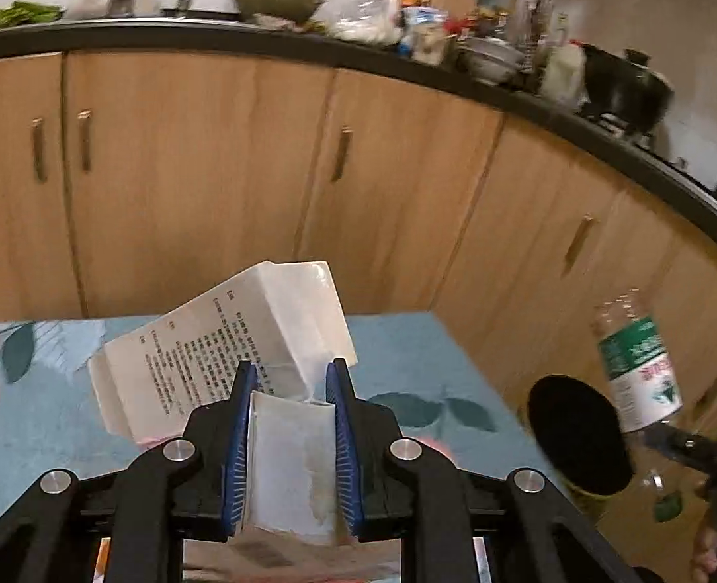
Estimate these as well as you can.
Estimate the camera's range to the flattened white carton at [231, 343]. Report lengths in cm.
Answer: Approximately 12.0 cm.
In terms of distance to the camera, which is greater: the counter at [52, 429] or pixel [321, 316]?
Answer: The counter at [52, 429].
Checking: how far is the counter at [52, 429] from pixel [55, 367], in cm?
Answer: Approximately 8.1 cm.
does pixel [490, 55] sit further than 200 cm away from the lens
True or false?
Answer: False.
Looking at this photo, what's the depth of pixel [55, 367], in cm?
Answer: Approximately 33.5 cm.
